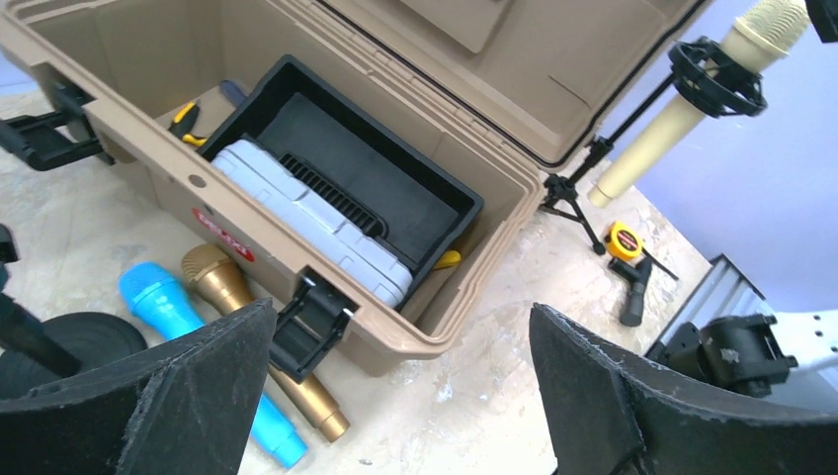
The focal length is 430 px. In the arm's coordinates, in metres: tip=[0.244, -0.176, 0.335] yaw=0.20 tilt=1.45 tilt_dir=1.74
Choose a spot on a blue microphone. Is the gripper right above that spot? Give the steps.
Blue microphone: pixel (155, 296)
Where the gripper would land: (315, 449)
Offset right in the picture ~ -0.164 m
Offset up in the picture ~ 0.111 m
Picture right, in the arm's axes = (cos(yaw), sin(yaw)) = (cos(0.20), sin(0.20)) = (0.980, 0.199)
Picture up, in the arm's axes = (-sin(yaw), cos(yaw)) = (-0.199, 0.980)
Move = offset right * picture right + offset up * picture up = -0.164 * (0.980, 0.199) + 0.111 * (-0.199, 0.980) = (-0.183, 0.076) m
New position = tip + move = (0.244, -0.176) + (-0.183, 0.076) = (0.061, -0.100) m
Length of the move = sqrt((-0.183)**2 + 0.076**2) = 0.198 m
Lined up (within 0.02 m)? 0.198 >= 0.02, so no
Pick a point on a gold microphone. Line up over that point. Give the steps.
Gold microphone: pixel (216, 282)
Where the gripper would land: (315, 449)
Offset right in the picture ~ -0.118 m
Offset up in the picture ~ 0.135 m
Picture right, in the arm's axes = (cos(yaw), sin(yaw)) = (cos(0.20), sin(0.20)) = (0.980, 0.199)
Picture up, in the arm's axes = (-sin(yaw), cos(yaw)) = (-0.199, 0.980)
Move = offset right * picture right + offset up * picture up = -0.118 * (0.980, 0.199) + 0.135 * (-0.199, 0.980) = (-0.143, 0.109) m
New position = tip + move = (0.244, -0.176) + (-0.143, 0.109) = (0.101, -0.067) m
Length of the move = sqrt((-0.143)**2 + 0.109**2) = 0.180 m
Lined up before the move (within 0.02 m)? 0.180 >= 0.02, so no
